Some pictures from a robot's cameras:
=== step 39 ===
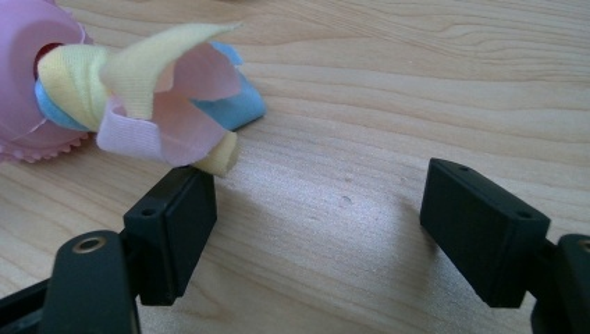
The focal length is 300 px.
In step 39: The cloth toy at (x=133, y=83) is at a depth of 2.4 in.
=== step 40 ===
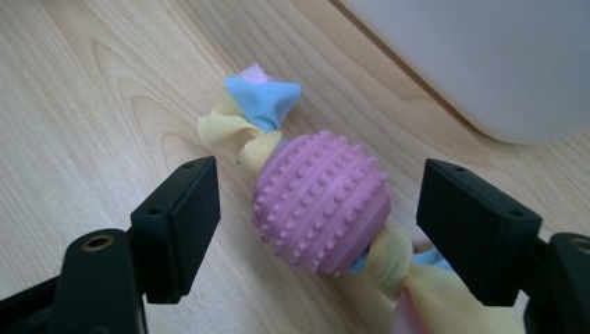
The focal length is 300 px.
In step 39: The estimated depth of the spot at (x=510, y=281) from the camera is 2.5 in.
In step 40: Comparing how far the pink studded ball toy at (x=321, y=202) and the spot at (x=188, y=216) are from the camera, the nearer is the spot at (x=188, y=216).
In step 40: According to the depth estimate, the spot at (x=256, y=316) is 5.6 in from the camera.
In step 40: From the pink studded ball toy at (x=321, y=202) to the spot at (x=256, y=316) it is 3.0 in.
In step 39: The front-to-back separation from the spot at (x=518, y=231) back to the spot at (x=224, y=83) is 0.8 in.
